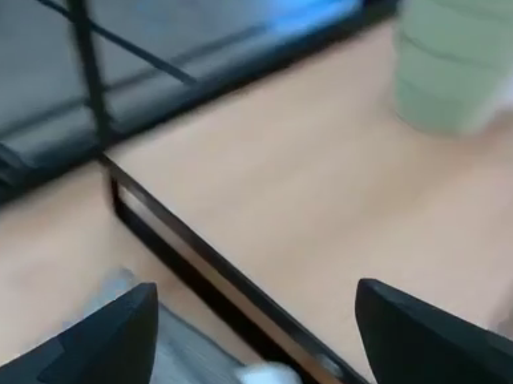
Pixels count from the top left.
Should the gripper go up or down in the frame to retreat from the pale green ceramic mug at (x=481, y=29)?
down
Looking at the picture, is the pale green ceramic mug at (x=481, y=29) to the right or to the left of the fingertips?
right
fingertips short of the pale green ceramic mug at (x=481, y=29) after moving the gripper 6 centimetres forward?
yes
